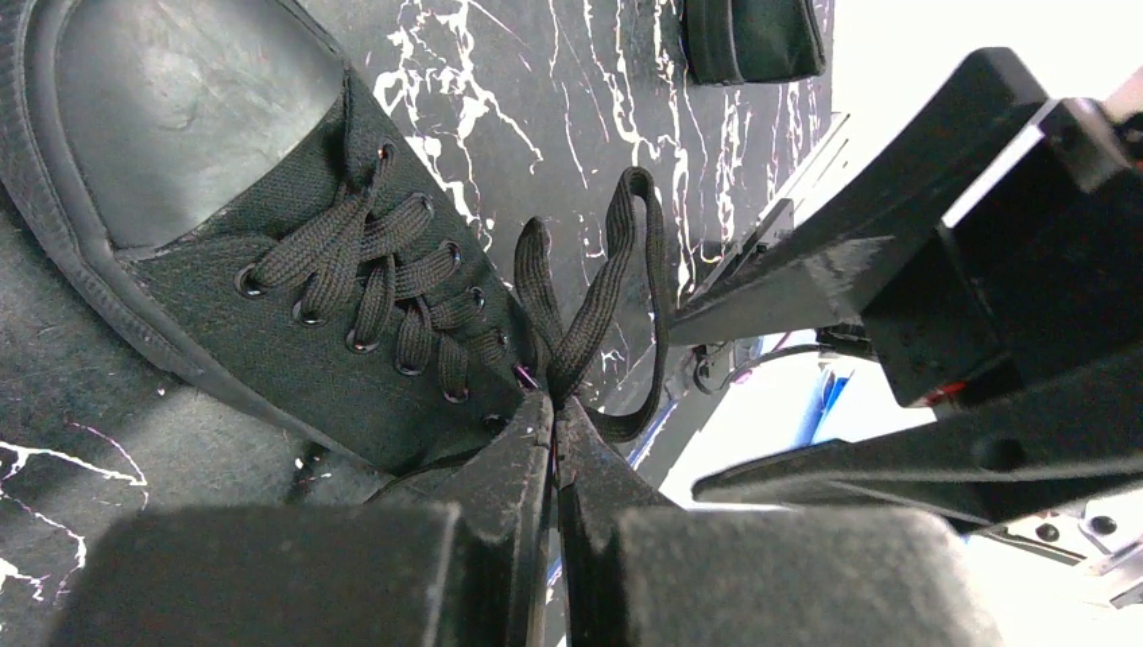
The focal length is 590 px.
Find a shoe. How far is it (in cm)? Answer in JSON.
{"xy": [240, 214], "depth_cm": 13.2}
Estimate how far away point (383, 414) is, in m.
0.180
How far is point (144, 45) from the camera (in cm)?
11.2
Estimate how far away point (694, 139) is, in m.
0.383
